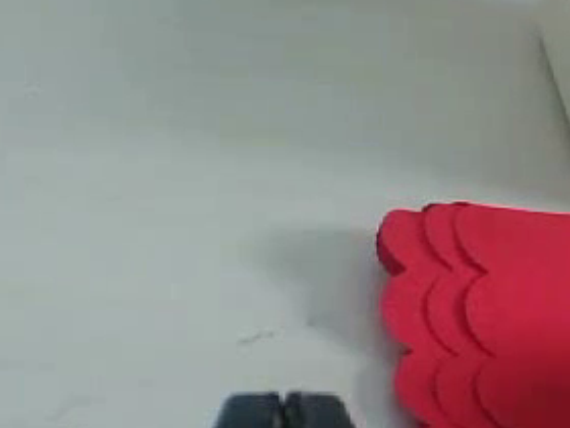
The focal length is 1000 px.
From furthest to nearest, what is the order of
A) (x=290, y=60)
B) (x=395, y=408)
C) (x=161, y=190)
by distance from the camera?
(x=290, y=60) → (x=161, y=190) → (x=395, y=408)

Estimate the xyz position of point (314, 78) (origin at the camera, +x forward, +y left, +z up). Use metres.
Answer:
(0.551, -0.016, 0.075)

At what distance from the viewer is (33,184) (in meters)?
0.448

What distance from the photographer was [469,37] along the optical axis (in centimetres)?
60.7

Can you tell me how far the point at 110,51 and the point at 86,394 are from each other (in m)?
0.254

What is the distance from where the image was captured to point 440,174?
48.5 centimetres

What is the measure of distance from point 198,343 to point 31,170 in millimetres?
134

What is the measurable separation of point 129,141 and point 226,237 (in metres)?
0.085

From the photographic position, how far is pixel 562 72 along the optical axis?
544 millimetres

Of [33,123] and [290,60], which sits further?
[290,60]

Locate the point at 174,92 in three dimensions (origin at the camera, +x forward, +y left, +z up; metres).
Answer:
(0.524, 0.058, 0.064)

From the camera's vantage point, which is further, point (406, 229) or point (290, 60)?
point (290, 60)

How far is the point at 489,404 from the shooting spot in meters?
0.356

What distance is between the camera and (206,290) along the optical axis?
0.401 meters

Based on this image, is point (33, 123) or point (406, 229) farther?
point (33, 123)

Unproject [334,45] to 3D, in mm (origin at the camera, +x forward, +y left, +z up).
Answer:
(584, -29, 98)

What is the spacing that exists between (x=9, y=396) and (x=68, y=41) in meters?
0.265

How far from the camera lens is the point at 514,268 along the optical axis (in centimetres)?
40.0

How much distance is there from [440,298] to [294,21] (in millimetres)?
266

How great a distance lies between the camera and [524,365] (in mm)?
371

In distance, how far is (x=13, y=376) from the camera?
1.165 ft

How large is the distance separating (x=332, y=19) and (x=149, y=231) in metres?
0.238

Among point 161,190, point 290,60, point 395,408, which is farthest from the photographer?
point 290,60
